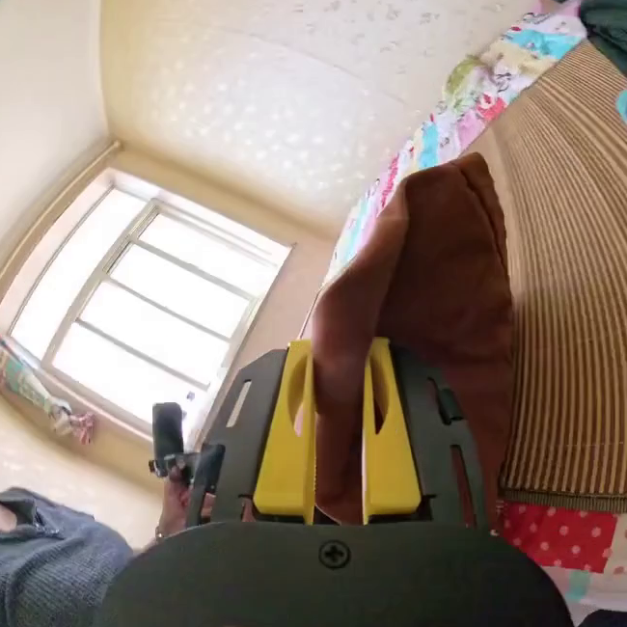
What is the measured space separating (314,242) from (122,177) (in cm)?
173.8

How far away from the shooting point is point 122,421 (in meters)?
1.413

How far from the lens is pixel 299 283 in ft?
6.116

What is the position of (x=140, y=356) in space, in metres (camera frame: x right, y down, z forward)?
(-1.165, 0.255, 1.609)

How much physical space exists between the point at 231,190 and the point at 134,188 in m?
0.894

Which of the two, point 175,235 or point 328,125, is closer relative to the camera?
point 328,125

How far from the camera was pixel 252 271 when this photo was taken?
6.712 feet

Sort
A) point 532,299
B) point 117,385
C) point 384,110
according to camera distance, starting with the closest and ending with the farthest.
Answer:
point 532,299, point 384,110, point 117,385

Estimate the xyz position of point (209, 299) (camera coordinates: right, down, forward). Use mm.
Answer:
(-743, -111, 1885)

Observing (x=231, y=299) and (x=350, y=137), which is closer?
(x=350, y=137)

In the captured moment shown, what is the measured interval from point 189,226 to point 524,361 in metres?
2.323

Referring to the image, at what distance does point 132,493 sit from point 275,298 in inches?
59.40

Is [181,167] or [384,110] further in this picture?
[181,167]

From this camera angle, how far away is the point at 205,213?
6.419 feet

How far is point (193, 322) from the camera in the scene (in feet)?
5.817

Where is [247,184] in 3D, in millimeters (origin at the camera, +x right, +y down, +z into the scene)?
(-488, -943, 1865)

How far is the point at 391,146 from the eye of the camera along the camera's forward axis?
1251 mm

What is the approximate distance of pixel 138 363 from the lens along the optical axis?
160.2 cm

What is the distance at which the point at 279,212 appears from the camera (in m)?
1.999

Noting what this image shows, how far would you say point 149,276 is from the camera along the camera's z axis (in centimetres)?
182.9

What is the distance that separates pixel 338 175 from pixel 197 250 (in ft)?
3.878

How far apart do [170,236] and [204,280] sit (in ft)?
1.662

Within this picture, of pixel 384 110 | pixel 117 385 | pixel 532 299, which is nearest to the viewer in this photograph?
pixel 532 299
